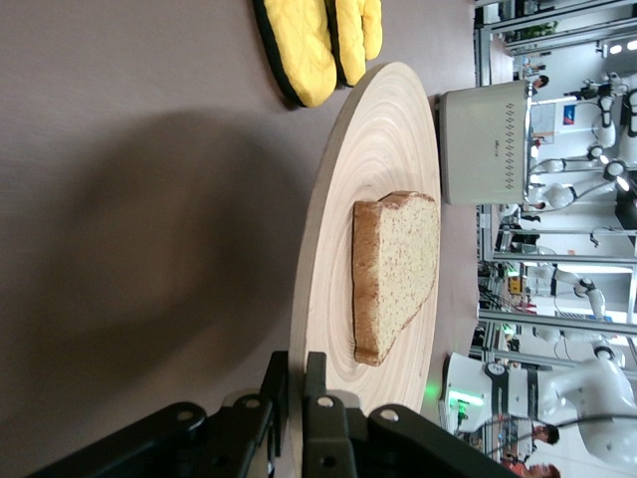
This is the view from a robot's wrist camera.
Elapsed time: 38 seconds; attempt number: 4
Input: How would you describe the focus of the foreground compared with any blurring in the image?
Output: Foreground reasonably sharp, without heavy blurring
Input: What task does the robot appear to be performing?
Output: The robot appears to be handling a round wooden plate, possibly as part of a food preparation task.
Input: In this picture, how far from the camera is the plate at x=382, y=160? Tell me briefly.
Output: Close to 242 millimetres.
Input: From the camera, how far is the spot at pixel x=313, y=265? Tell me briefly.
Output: Somewhere near 144 millimetres.
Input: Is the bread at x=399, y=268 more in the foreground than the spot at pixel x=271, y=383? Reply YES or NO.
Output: NO.
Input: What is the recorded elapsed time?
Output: The recorded elapsed time is 38 seconds.
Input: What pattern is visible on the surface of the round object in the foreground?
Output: Curved, concentric wood grain lines
